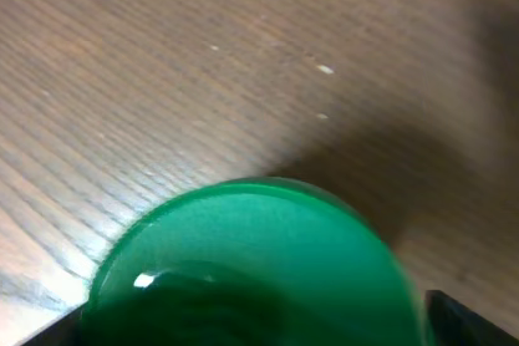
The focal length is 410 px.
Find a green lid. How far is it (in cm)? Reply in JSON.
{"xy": [252, 310], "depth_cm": 7.0}
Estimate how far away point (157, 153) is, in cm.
15.9
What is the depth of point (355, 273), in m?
0.070
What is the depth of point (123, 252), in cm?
7.4
